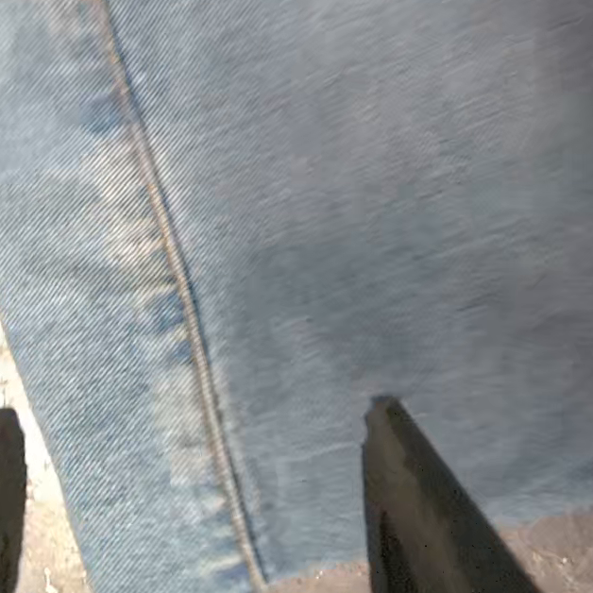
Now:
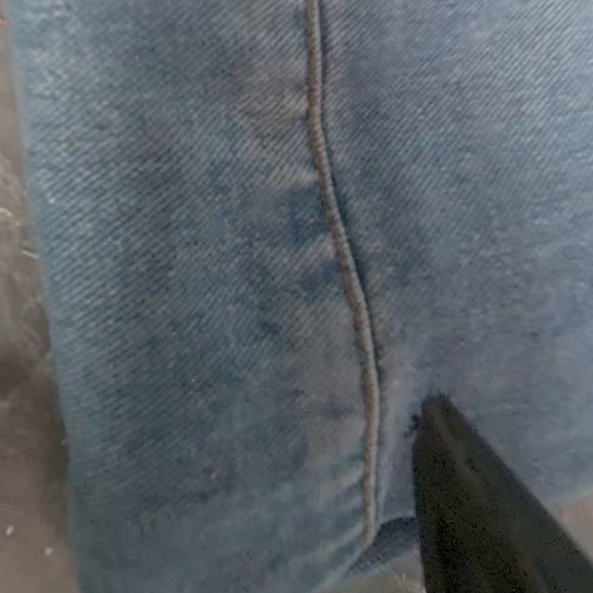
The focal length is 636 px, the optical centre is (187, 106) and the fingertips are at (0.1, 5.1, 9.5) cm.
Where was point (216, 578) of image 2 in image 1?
[135, 570]
